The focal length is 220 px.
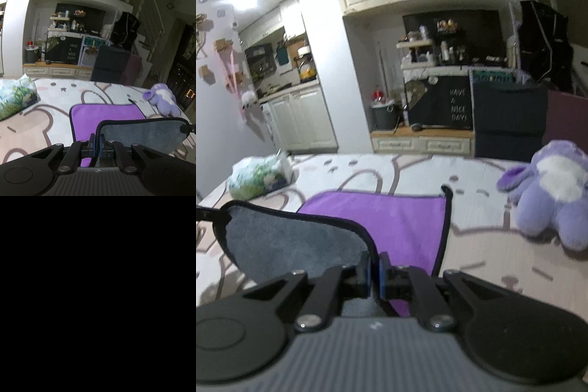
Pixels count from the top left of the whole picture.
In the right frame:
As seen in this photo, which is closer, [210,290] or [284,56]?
[210,290]

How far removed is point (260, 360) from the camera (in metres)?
0.03

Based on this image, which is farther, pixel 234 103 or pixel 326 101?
pixel 326 101

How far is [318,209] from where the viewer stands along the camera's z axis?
41.9 centimetres

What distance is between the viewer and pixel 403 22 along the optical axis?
175.6cm

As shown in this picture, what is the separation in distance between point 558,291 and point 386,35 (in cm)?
248.3

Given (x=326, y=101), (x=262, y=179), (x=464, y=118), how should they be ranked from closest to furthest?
(x=262, y=179), (x=464, y=118), (x=326, y=101)

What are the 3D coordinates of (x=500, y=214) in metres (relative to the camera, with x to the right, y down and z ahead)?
(0.178, 0.029, 0.337)

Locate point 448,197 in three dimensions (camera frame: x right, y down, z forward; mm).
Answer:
(101, 2, 390)

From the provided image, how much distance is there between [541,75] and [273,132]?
10.167 feet

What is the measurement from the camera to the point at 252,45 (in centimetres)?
198.7

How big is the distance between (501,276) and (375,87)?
7.566 ft

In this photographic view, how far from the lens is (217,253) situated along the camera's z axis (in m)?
0.35

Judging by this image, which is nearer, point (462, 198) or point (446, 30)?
point (462, 198)

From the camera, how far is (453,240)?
0.31m

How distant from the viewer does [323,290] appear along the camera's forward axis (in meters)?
0.07

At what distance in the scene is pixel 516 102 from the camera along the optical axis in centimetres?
85.4

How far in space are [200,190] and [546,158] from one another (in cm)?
127.5

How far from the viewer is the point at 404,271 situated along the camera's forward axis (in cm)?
9.6

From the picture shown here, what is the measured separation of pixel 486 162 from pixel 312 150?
2.55 metres

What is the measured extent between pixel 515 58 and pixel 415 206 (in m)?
1.74

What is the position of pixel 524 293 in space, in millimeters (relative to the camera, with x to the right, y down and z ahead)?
(164, 115, 220)

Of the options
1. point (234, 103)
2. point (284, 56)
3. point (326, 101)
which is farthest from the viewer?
point (284, 56)
